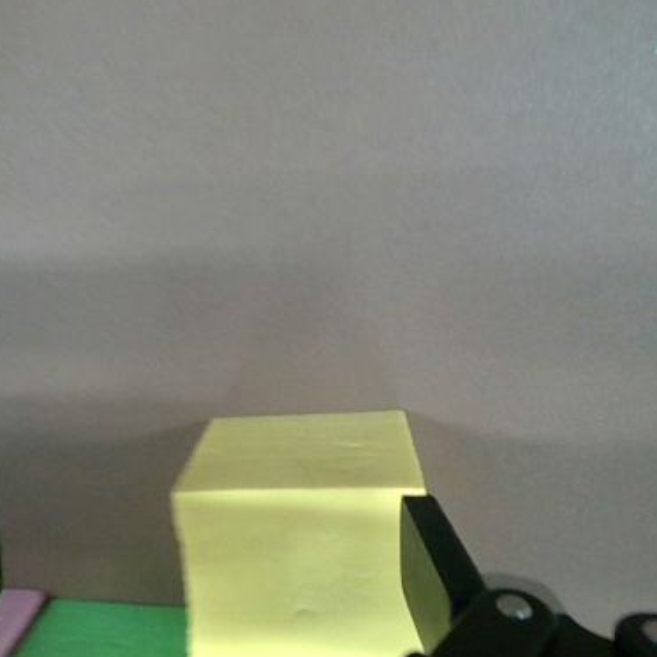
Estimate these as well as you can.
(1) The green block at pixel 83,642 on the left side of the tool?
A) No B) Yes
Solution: B
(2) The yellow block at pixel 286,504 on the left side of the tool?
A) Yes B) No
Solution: B
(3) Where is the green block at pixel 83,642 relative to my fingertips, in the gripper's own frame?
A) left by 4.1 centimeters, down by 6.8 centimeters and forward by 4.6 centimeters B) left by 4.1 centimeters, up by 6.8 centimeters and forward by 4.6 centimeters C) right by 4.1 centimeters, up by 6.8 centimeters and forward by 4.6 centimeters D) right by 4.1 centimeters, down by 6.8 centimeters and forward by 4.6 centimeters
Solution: A
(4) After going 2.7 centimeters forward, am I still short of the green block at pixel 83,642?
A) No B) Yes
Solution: B
